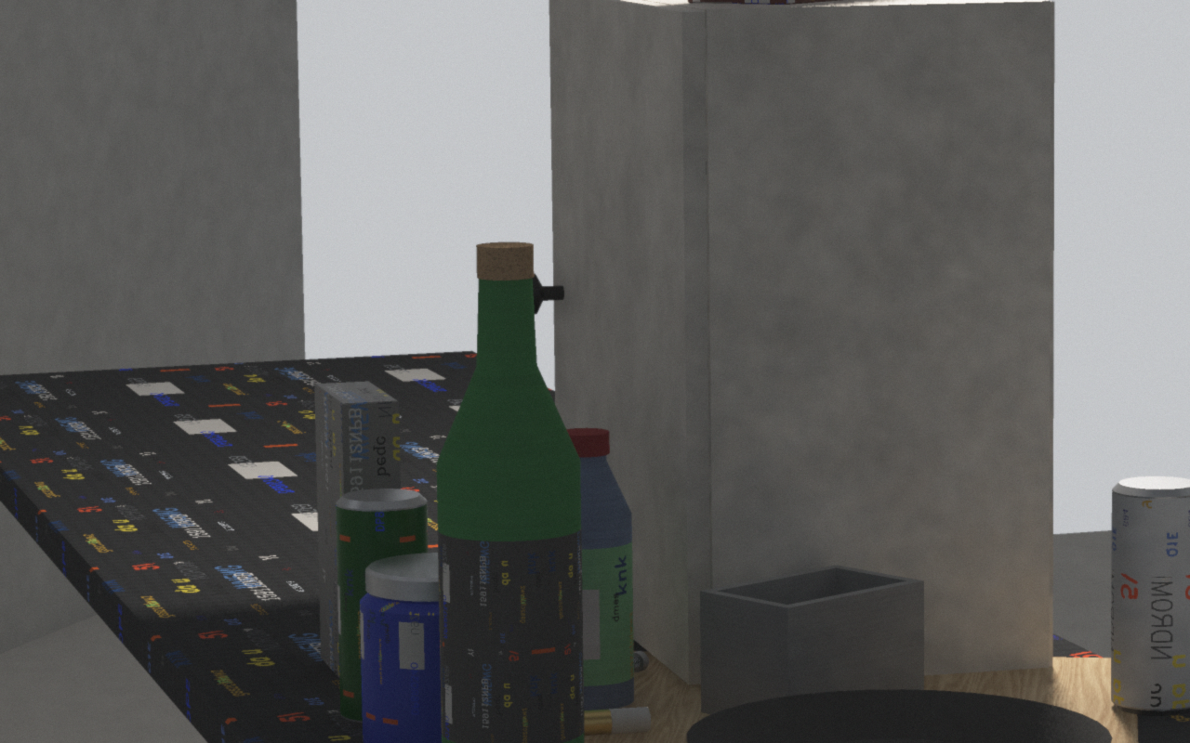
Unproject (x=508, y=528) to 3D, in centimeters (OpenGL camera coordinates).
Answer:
(-4.5, -8.2, -201.8)

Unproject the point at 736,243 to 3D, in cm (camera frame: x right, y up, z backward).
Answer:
(8.5, 7.6, -231.6)

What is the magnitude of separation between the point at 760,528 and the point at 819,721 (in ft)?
0.563

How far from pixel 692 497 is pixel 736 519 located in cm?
3.1

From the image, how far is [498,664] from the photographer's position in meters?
2.029

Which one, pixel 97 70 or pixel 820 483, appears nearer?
pixel 820 483

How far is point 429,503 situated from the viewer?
301.7 centimetres

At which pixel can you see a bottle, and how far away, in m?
(509, 534), 2.019 m

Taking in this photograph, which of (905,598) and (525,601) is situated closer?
(525,601)

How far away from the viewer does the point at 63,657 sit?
629.5 cm

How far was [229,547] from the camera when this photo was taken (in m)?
2.843

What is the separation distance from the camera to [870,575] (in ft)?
7.619

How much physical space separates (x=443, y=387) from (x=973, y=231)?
1357 millimetres

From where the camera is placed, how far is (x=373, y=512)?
2.235m

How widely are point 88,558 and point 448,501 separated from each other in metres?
0.828

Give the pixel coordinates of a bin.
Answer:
(810,635)

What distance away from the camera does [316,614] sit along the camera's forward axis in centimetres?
259.4

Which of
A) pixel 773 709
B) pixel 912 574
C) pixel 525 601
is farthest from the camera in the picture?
pixel 912 574

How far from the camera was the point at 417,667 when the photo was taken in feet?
7.076
